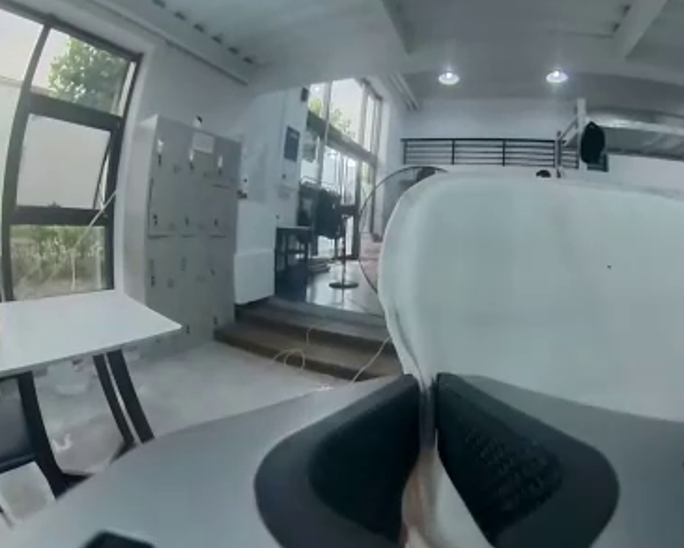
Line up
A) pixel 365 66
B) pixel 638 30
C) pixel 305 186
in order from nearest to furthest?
1. pixel 638 30
2. pixel 365 66
3. pixel 305 186

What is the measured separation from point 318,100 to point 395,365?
16.083 feet

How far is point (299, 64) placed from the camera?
3068 millimetres

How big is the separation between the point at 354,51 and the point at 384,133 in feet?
10.88

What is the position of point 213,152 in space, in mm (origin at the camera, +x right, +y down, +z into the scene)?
(-1382, -1199, 2838)

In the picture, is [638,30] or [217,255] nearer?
[638,30]

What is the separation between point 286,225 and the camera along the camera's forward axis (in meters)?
4.84

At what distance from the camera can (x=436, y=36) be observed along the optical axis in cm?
225.4

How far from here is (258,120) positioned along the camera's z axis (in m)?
3.85

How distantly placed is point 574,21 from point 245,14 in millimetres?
3268

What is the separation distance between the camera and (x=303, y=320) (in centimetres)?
320.6

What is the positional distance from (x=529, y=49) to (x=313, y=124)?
3.96m

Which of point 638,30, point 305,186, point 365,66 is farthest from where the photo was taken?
point 305,186

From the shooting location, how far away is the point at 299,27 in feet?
8.01

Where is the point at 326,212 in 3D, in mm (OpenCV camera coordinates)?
(-316, -1130, 5299)

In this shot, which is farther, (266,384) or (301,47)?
(301,47)

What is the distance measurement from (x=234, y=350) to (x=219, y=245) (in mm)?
1097

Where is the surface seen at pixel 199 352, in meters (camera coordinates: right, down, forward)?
(-1.434, 0.785, 2.871)

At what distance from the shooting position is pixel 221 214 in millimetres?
3098

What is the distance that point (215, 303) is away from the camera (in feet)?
10.56

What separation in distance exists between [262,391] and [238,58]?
371.0 cm

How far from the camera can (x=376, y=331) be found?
2837 millimetres

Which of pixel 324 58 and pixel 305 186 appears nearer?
pixel 324 58
